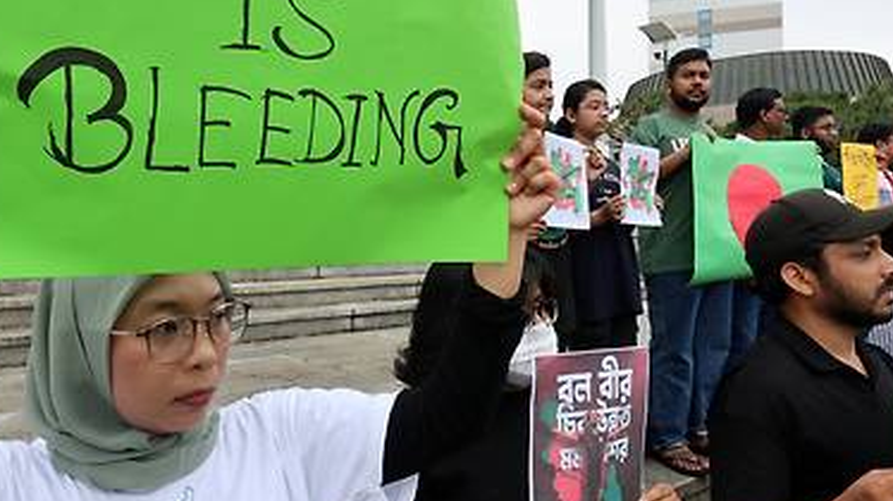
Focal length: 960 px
please estimate depth for the black t-shirt seen at <798, 473>
No need to be exact.
Close to 138 centimeters.

please estimate depth for the man wearing black cap seen at <832, 483>
No need to be exact.
Close to 137 centimeters.

please estimate depth for the eyeglasses seen at <187, 332>
No need to be exact.
Close to 92 centimeters.

